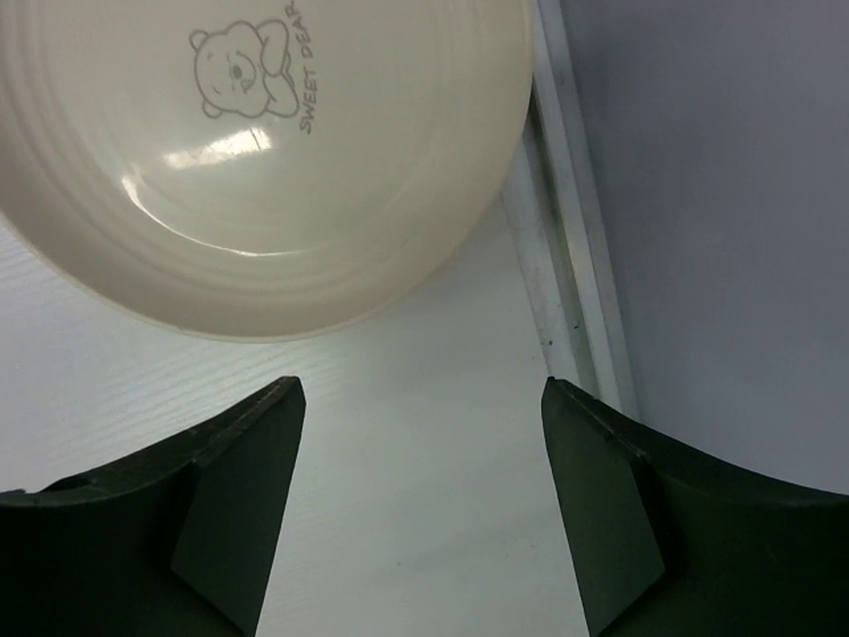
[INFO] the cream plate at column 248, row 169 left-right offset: Left by 6.9cm
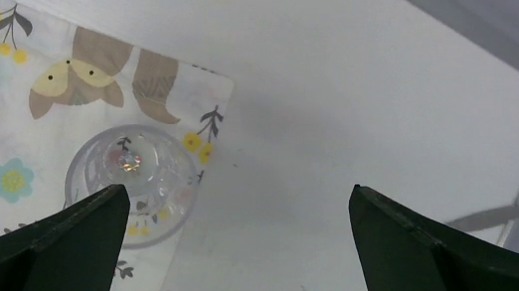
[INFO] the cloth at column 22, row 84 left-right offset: Left by 12.9cm
